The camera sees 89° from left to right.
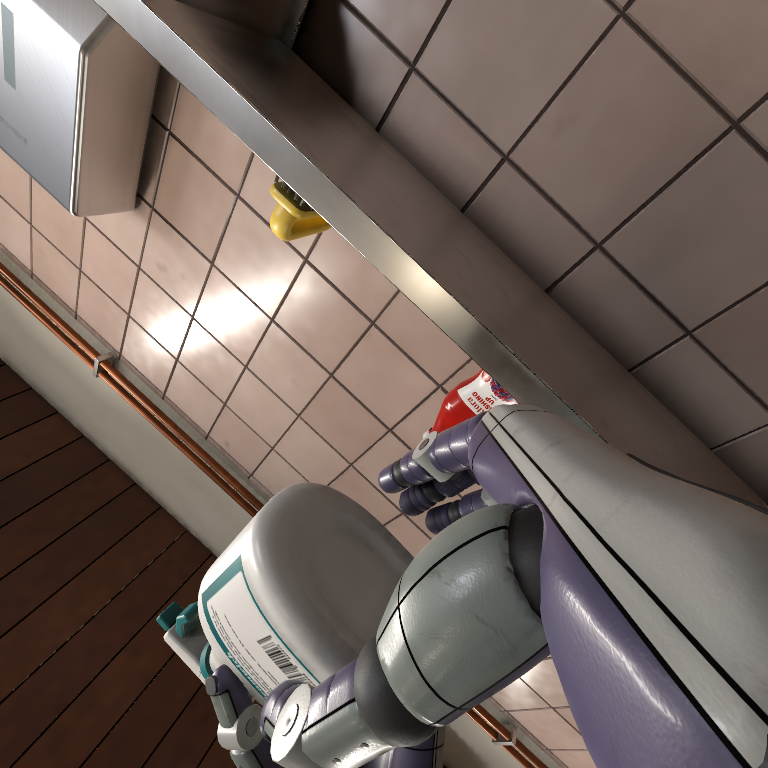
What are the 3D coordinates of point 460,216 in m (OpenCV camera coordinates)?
(0.106, -0.232, 0.539)

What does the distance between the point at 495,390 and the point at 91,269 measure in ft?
3.415

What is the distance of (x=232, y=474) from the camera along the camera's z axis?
3.795ft

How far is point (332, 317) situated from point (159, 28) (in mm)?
444

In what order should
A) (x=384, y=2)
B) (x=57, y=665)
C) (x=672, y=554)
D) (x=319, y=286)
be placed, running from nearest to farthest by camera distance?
(x=672, y=554), (x=384, y=2), (x=319, y=286), (x=57, y=665)

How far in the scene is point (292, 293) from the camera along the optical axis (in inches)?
29.61

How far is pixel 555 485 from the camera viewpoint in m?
0.077

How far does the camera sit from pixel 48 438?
4.532 feet

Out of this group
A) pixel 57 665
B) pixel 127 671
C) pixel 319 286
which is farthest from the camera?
pixel 127 671

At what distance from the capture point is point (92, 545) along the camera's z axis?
50.20 inches

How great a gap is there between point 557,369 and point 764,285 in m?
0.296

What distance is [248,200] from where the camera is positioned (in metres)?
0.697

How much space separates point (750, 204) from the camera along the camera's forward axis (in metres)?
0.434

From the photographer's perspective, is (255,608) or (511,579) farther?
(255,608)

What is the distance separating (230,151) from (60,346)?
3.226 ft

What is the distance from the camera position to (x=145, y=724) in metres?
1.107

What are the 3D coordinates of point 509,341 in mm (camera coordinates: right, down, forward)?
(121, -41, 376)

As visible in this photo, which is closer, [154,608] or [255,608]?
[255,608]

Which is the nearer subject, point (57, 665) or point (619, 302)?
point (619, 302)

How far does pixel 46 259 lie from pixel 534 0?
122.9 centimetres

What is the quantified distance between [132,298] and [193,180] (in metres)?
0.397

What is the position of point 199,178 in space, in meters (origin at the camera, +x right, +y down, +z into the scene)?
(-0.341, -0.380, 0.718)

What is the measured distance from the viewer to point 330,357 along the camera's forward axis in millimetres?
787
